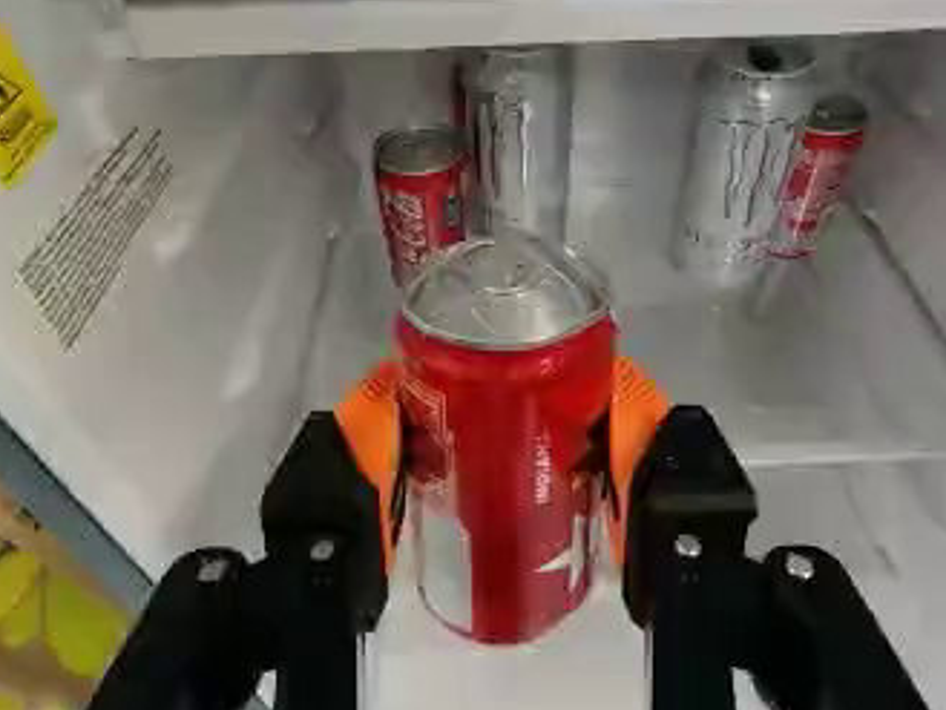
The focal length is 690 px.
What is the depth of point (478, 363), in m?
0.155
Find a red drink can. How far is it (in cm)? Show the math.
Position in the image: (832, 133)
Opposite edges: (779, 256), (850, 95)
Span in the image = sqrt((850 - 779)^2 + (256 - 95)^2) = 176 px
True span: about 11.0 cm
Depth = focal length * true span / span in the image = 690 * 11.0 / 176 = 43.1 cm
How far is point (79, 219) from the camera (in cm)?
20.0
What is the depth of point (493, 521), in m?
0.173
